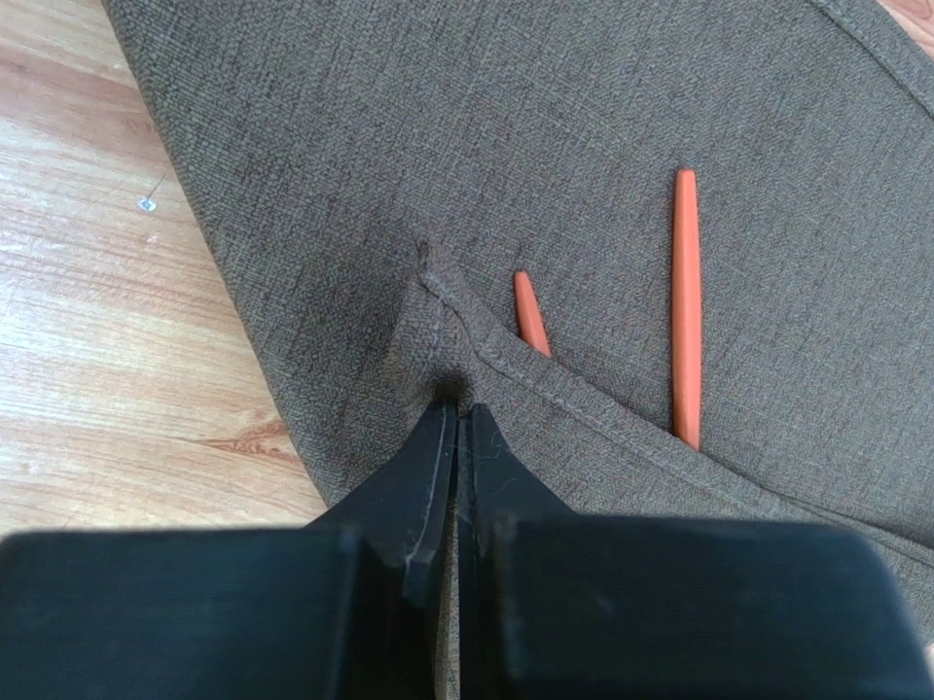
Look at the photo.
Follow the gripper's pointing line: does it get within 2 cm of the cloth at pixel x=426, y=147? Write 1 for yes and 0 for no.
Answer: 0
The orange utensil at pixel x=685, y=236, left of the hand or right of it?
Answer: right
how far do the fingers have to go forward to get to the cloth at pixel x=426, y=147
Give it in centimeters.
Answer: 4.9
